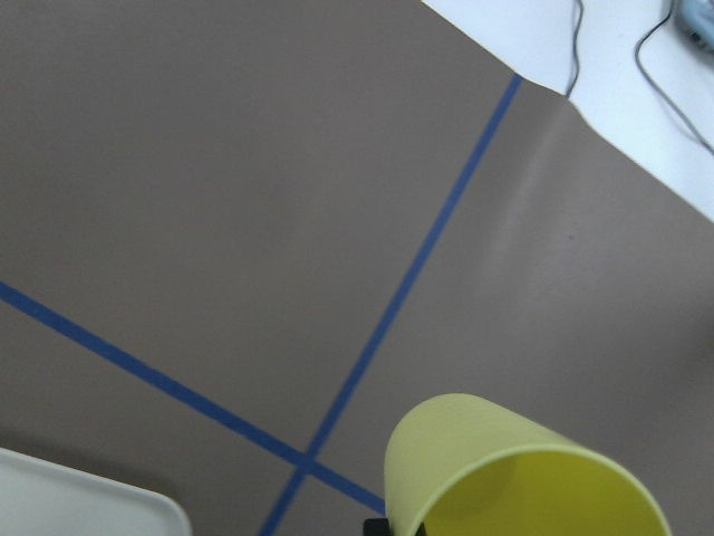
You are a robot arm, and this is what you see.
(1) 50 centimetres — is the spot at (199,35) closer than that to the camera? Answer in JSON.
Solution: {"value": true}
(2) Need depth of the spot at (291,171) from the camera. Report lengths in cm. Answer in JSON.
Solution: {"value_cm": 39.3}
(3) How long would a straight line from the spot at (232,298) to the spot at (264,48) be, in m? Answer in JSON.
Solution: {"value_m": 0.188}
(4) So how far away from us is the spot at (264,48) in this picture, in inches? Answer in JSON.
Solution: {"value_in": 15.3}
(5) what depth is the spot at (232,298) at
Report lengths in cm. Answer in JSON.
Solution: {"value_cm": 37.3}
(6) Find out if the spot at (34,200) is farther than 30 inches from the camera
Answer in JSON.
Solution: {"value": false}
